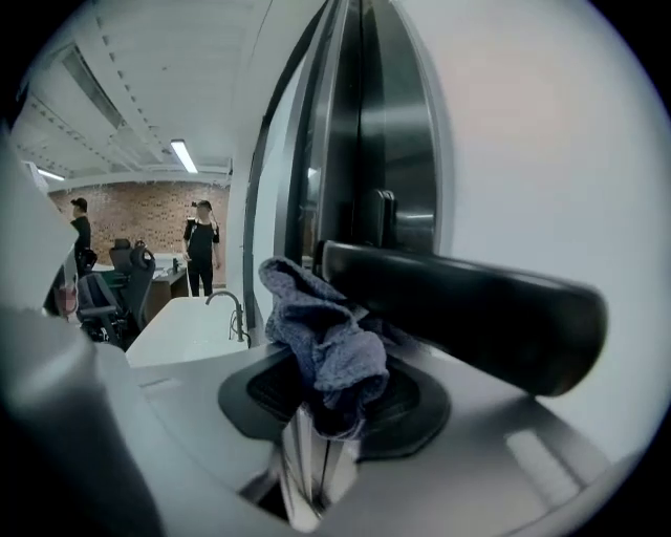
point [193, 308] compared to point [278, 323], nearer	point [278, 323]
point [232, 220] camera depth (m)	2.38
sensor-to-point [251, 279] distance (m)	1.67
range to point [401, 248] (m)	0.10
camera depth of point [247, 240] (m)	1.63
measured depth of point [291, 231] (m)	0.16
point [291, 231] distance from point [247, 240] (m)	1.75
